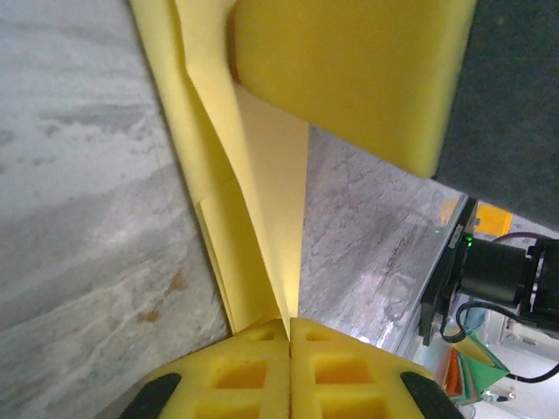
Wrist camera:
### How far does the camera sit from the spot at pixel x=221, y=42? Report lengths in cm. Answer in a sentence.
The spot at pixel x=221, y=42 sits about 5.9 cm away.

### Which one is closer to the lens, the spot at pixel x=316, y=152 or the spot at pixel x=134, y=348, in this image? Answer in a sentence.
The spot at pixel x=134, y=348 is nearer the lens.

### Taking depth into account, what's the distance between the spot at pixel x=231, y=275 and the spot at pixel x=261, y=262? Report lengths in cm. Tell me briefly.
roughly 0.9 cm

### i need the depth for the spot at pixel x=291, y=270
Report lengths in cm. Tell me briefly.
About 9.8 cm from the camera.

### How far off is the spot at pixel x=231, y=275 from whoever took this picture? Report lengths in cm. Tell me briefly.
Depth: 7.6 cm.

### Determine the distance from the spot at pixel x=316, y=152 to the spot at pixel x=507, y=263. Report lengths in cm. Answer in a sentence.
They're about 31.7 cm apart.

### Answer this for the image: the spot at pixel x=261, y=262 closer to the camera than the spot at pixel x=507, y=263?
yep

